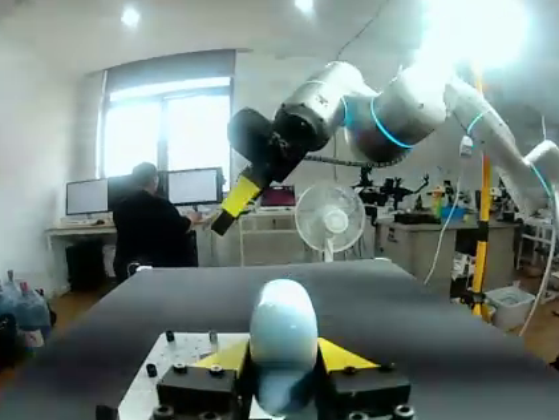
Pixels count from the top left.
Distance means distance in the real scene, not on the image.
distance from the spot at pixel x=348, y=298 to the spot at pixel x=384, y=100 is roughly 341 mm
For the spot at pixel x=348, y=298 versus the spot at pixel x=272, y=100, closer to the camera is the spot at pixel x=348, y=298.
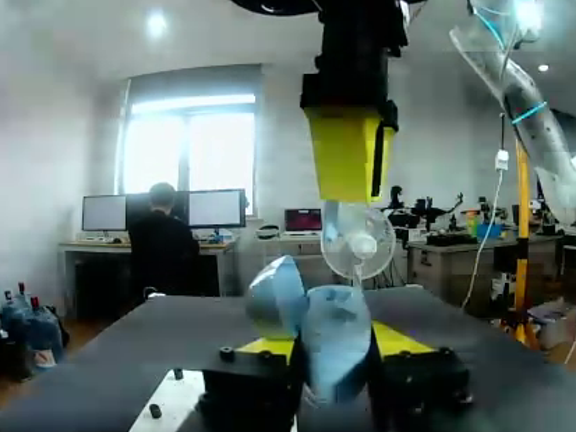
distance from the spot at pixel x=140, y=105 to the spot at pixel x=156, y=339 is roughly 3226 mm
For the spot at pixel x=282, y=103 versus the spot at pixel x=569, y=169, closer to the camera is the spot at pixel x=569, y=169.
